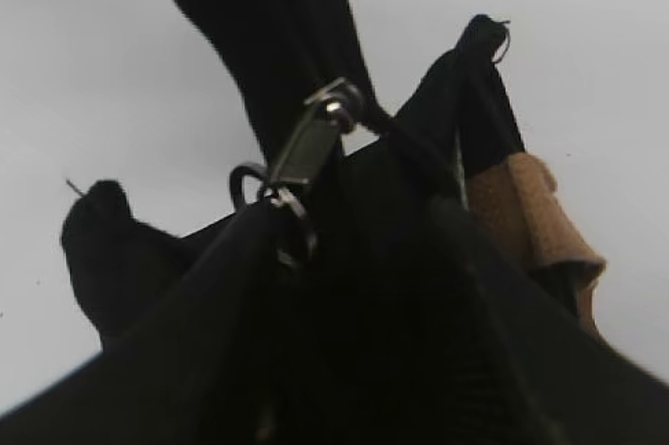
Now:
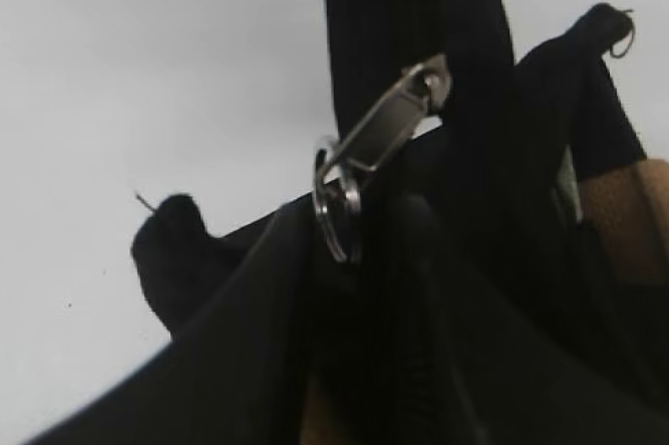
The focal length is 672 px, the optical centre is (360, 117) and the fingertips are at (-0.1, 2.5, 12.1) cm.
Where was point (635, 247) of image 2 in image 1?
[510, 236]
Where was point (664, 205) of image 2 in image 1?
[528, 194]
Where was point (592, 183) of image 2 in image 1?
[477, 179]
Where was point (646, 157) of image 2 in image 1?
[521, 151]
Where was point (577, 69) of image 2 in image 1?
[460, 76]
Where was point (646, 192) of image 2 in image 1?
[515, 184]
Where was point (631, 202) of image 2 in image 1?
[506, 194]
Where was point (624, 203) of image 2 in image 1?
[501, 196]
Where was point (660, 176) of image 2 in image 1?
[525, 168]
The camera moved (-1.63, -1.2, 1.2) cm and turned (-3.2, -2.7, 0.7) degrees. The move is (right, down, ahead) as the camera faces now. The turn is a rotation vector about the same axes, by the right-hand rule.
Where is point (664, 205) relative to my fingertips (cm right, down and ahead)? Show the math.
Match in image 1: (528, 194)
Lens distortion: small
Corrected for the turn = (528, 194) rotated by (3.2, 2.7, -0.7) degrees = (562, 155)
Disparity in x = 562 − 664 = -102 px
Pixels from centre = 562 − 360 = 202 px
Depth = (focal length × move right − pixels from centre × move ahead) ÷ disparity = (672 × (-1.63) − 202 × 1.2) ÷ (-102) = (-1095.36 − 242.4) ÷ (-102) = -1337.76 ÷ (-102) = 13.1 cm
Right of the camera = (x − centre x) × depth ÷ focal length = (664 − 360) × 13.1 ÷ 672 = 5.9 cm
Down from the camera = (y − centre y) × depth ÷ focal length = (205 − 117) × 13.1 ÷ 672 = 1.7 cm
Offset = (right, down, depth) − fingertips = (5.9, 1.7, 13.1) − (-0.1, 2.5, 12.1) = (6.0, -0.8, 1.0) cm
Between the fingers? no
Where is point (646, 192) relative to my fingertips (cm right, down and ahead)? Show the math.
Match in image 1: (515, 184)
Lens distortion: small
Corrected for the turn = (515, 184) rotated by (3.2, 2.7, -0.7) degrees = (549, 145)
Disparity in x = 549 − 646 = -97 px
Pixels from centre = 549 − 360 = 189 px
Depth = (focal length × move right − pixels from centre × move ahead) ÷ disparity = (672 × (-1.63) − 189 × 1.2) ÷ (-97) = (-1095.36 − 226.8) ÷ (-97) = -1322.16 ÷ (-97) = 13.6 cm
Right of the camera = (x − centre x) × depth ÷ focal length = (646 − 360) × 13.6 ÷ 672 = 5.8 cm
Down from the camera = (y − centre y) × depth ÷ focal length = (192 − 117) × 13.6 ÷ 672 = 1.5 cm
Offset = (right, down, depth) − fingertips = (5.8, 1.5, 13.6) − (-0.1, 2.5, 12.1) = (5.9, -1.0, 1.5) cm
Between the fingers? no
